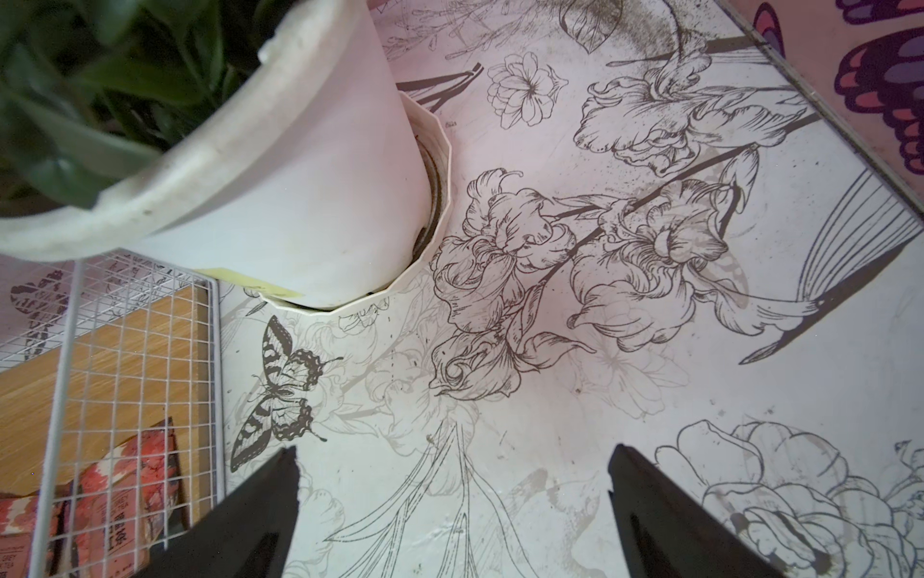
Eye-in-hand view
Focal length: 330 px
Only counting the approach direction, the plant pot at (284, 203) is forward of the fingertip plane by 2 inches.
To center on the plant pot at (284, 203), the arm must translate left.
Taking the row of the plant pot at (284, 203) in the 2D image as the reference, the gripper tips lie below it.
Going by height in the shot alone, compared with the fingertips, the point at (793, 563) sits lower.
